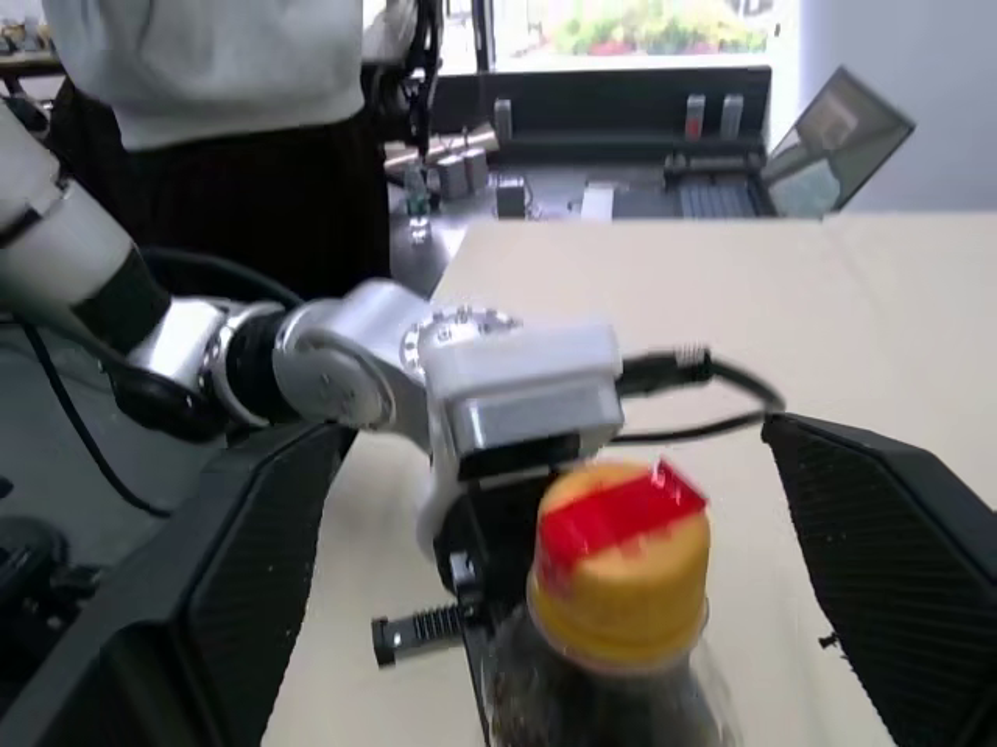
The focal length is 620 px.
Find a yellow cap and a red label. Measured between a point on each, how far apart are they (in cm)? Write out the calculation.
Yellow cap: at (628, 607), depth: about 9.2 cm
Red label: at (611, 517), depth: about 9.8 cm
Gap across the image: about 1.2 cm
Depth gap = 9.8 - 9.2 = 0.6 cm
Straight-line distance = sqrt(gap across the image^2 + depth gap^2) = sqrt(1.2^2 + 0.6^2) = 1.3 cm
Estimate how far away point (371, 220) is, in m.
0.903
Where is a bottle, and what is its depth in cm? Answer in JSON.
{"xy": [600, 662], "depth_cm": 9.8}
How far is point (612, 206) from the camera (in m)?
1.021
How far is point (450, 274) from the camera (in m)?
0.627
